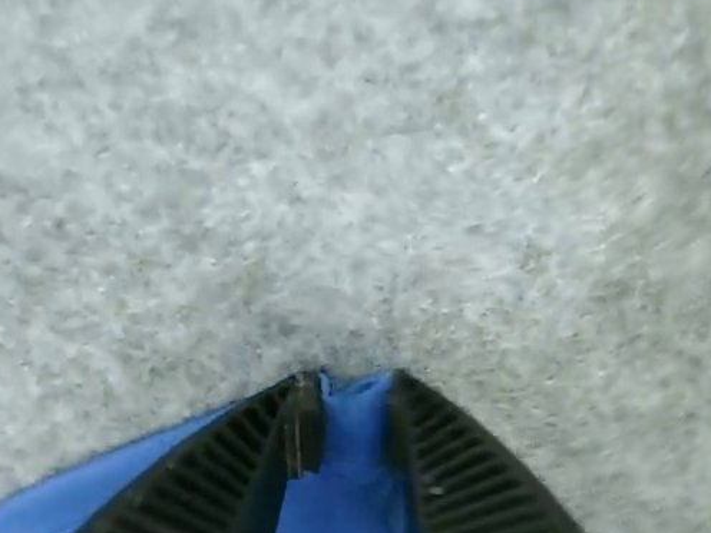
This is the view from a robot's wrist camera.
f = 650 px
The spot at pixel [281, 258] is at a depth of 111 millimetres.
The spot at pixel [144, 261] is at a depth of 110 millimetres.
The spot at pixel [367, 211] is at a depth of 109 millimetres.
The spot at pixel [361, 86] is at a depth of 102 millimetres.
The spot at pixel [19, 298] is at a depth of 111 millimetres.
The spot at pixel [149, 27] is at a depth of 97 millimetres.
